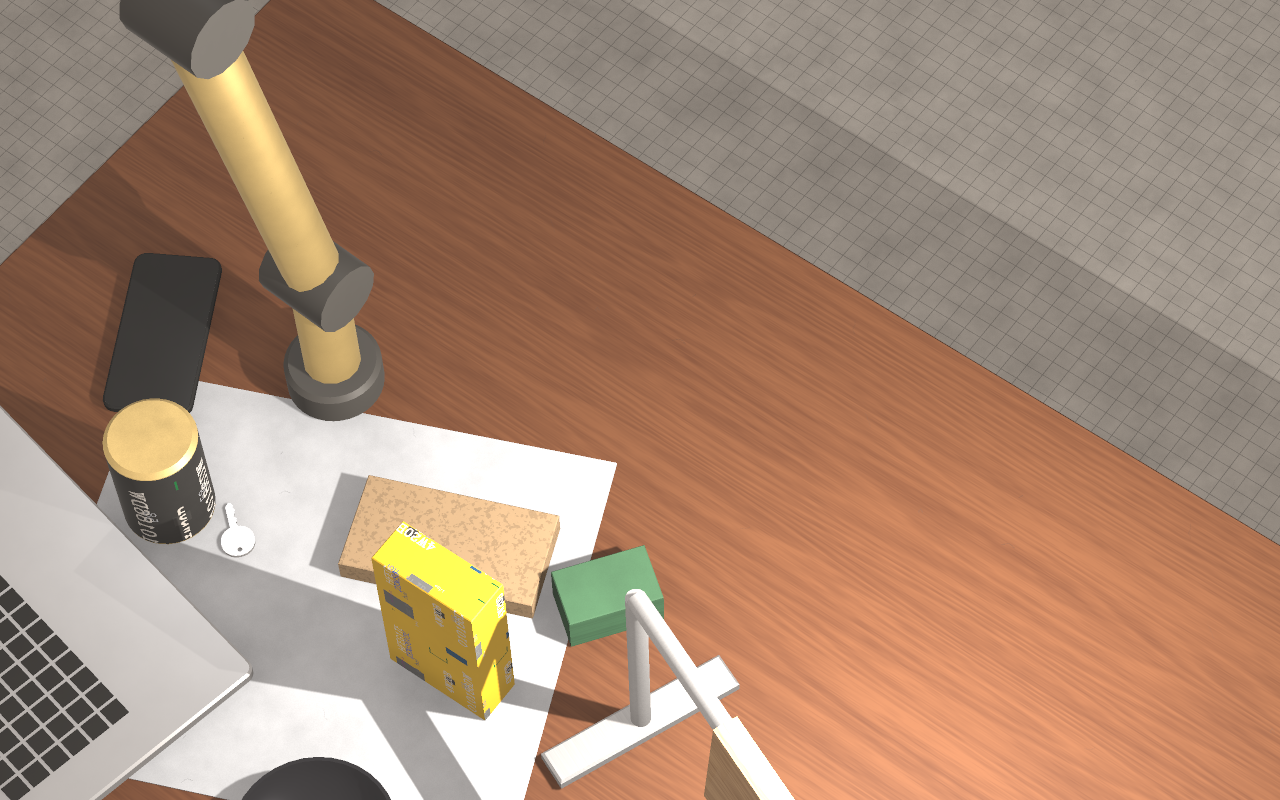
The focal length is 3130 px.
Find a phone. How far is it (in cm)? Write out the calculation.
Position in the image: (163, 330)
Edges: (119, 325), (206, 344)
Size in pixels = √((206 − 119)² + (344 − 325)²) = 89 px
Actual size ≈ 7.6 cm
Distance from the camera = focal length × actual size / size in pixels = 3130 × 7.6 / 89 = 267.3 cm
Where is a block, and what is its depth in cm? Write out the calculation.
Position in the image: (603, 593)
Edges: (558, 610), (657, 581)
Size in pixels = √((657 − 558)² + (610 − 581)²) = 103 px
Actual size ≈ 8.0 cm
Distance from the camera = focal length × actual size / size in pixels = 3130 × 8.0 / 103 = 243.1 cm
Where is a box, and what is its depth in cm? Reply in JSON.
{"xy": [444, 620], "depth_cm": 230.5}
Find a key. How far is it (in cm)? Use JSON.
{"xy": [236, 537], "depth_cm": 249.9}
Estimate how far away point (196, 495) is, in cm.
246.0
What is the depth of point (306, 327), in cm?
246.9
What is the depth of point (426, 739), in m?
2.41
